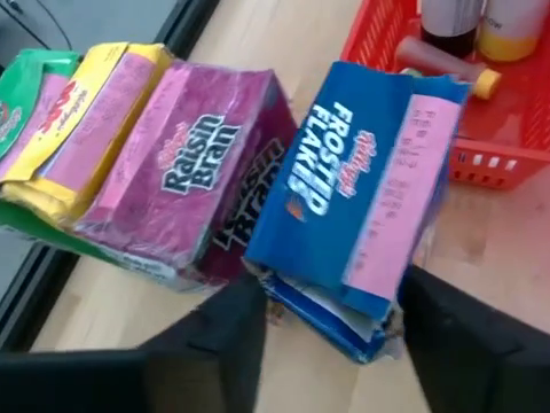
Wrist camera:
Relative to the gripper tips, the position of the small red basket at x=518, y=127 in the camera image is higher.
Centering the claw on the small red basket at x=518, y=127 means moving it 11.8 cm to the right and 2.7 cm up.
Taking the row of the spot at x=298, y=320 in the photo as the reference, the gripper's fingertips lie above it.
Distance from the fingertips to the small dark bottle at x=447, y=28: 18.7 cm.
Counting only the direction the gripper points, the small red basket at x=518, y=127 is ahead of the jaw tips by 12.0 cm.
